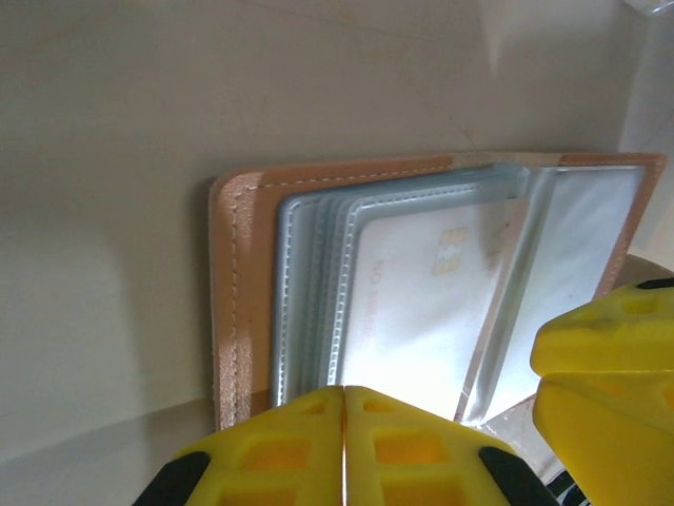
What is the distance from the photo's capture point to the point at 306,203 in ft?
0.240

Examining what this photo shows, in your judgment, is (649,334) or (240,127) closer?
(240,127)

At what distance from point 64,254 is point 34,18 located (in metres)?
0.032

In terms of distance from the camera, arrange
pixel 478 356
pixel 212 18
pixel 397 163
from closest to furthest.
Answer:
pixel 212 18, pixel 397 163, pixel 478 356

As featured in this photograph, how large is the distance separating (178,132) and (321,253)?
0.104 ft

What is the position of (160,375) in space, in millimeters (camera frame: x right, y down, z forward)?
(-35, 24, 81)

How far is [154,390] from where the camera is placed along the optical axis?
82mm

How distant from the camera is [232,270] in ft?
0.243

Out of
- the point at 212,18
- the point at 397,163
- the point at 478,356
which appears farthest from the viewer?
the point at 478,356

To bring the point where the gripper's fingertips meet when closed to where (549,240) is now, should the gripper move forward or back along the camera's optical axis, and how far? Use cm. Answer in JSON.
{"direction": "forward", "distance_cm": 3.0}

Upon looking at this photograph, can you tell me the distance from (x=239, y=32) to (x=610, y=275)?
0.175 meters

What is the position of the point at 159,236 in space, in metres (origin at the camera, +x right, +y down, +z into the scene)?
(-0.030, -0.003, 0.070)

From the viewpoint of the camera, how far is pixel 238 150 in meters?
0.071

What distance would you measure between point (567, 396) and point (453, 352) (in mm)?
31

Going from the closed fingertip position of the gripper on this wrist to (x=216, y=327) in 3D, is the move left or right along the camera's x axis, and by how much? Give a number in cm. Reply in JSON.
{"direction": "left", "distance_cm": 2.4}

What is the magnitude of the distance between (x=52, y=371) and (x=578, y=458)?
104 millimetres

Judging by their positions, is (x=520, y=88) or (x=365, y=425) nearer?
(x=365, y=425)

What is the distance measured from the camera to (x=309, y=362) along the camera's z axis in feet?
0.287

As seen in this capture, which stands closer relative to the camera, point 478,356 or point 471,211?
point 471,211

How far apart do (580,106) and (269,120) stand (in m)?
0.102

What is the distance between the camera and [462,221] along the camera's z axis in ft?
0.302

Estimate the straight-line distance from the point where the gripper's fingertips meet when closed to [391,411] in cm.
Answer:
2.0

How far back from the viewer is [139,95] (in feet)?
0.195

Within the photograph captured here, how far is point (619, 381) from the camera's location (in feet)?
0.287

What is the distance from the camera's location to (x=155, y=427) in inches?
3.37

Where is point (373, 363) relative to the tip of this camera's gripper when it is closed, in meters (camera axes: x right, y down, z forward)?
(0.007, -0.010, 0.000)

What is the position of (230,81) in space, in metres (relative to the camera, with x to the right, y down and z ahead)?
(-0.017, -0.027, 0.065)
